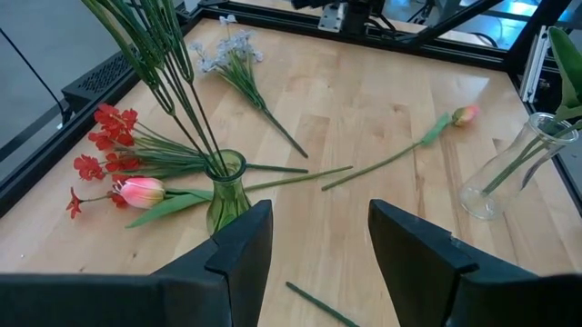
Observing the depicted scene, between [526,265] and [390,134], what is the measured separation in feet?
0.83

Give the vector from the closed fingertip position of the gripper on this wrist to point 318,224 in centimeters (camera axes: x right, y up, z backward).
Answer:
(2.2, -5.3, -25.7)

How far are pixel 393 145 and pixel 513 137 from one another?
0.24 m

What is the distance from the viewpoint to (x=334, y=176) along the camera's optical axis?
420 millimetres

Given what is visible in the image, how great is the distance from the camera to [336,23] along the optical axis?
2.300 ft

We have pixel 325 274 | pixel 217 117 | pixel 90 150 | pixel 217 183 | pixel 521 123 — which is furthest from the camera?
pixel 521 123

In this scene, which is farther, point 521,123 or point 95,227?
point 521,123

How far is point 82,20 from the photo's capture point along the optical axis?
77.53 inches

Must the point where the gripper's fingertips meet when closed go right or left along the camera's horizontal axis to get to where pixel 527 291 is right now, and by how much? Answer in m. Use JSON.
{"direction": "right", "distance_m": 0.023}

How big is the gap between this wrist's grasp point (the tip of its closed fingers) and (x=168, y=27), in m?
0.15

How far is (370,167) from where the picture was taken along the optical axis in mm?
437

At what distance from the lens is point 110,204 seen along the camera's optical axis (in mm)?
360

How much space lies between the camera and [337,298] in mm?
310

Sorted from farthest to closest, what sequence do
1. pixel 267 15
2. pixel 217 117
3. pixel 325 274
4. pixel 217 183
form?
pixel 267 15, pixel 217 117, pixel 325 274, pixel 217 183

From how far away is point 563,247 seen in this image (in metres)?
0.38

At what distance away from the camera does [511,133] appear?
528mm

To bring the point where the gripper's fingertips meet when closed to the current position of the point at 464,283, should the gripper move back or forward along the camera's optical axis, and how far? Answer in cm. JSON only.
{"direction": "back", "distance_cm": 5.5}

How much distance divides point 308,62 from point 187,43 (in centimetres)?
26.2

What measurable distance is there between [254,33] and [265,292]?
1.919 feet

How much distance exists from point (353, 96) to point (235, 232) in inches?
20.35

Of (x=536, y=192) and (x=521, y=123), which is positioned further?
(x=521, y=123)

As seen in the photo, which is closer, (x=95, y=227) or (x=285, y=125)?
(x=95, y=227)

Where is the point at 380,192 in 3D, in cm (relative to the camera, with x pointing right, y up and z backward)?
(12.2, -3.5, -41.1)

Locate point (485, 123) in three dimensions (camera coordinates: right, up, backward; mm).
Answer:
(354, 79, -539)

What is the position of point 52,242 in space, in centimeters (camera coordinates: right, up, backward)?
(-26.8, -8.4, -32.4)

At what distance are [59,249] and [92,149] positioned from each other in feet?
0.49

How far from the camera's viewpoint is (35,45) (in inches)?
67.53
